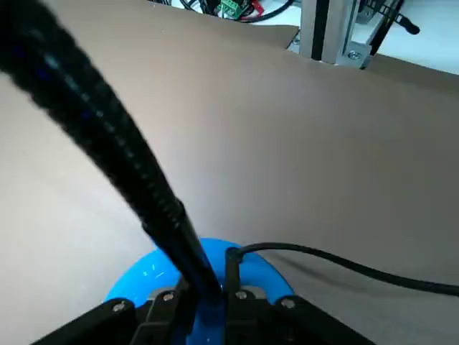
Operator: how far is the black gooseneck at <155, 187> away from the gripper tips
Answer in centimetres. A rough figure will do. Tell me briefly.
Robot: roughly 11 centimetres
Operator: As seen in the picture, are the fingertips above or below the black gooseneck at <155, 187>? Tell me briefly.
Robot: The fingertips appear below the black gooseneck at <155, 187> in the picture.
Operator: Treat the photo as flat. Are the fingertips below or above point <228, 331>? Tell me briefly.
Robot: In the photo, the fingertips are above point <228, 331>.
